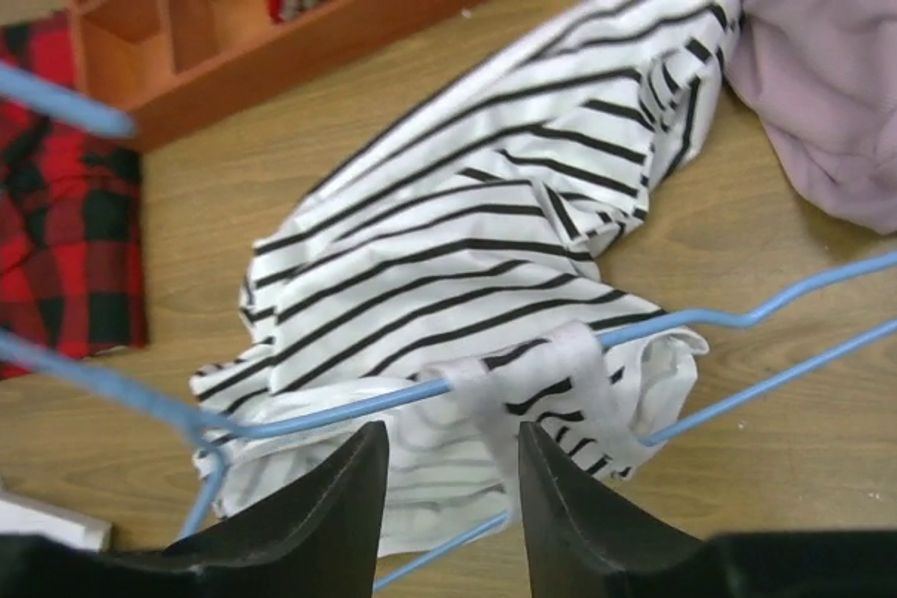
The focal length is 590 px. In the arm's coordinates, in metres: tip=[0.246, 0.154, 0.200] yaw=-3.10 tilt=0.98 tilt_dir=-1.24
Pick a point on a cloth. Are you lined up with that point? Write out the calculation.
Cloth: pixel (842, 77)
Spot straight below the gripper: (596, 409)
Error right in the picture: about 0.116 m
Error up in the picture: about 0.142 m
Picture right, in the arm's axes = (cos(yaw), sin(yaw)) = (cos(-3.10), sin(-3.10)) = (-0.999, -0.042)
Picture up, in the arm's axes = (-sin(yaw), cos(yaw)) = (0.042, -0.999)
Move = error right * picture right + error up * picture up = 0.116 * (-0.999, -0.042) + 0.142 * (0.042, -0.999) = (-0.110, -0.147) m
Target = tip + move = (0.246, 0.154) + (-0.110, -0.147) = (0.136, 0.007) m
Length of the move = sqrt((-0.110)^2 + (-0.147)^2) = 0.184 m
Lined up (within 0.02 m)? 0.184 >= 0.02, so no
